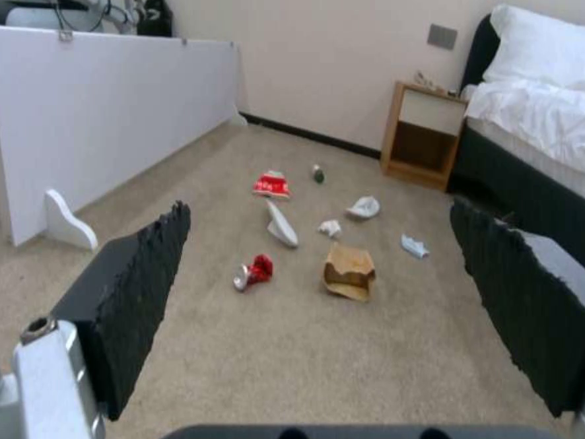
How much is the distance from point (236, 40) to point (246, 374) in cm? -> 199.6cm
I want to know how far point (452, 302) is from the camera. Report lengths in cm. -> 106.9cm
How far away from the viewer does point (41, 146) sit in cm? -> 84.5cm
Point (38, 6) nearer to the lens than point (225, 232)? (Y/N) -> N
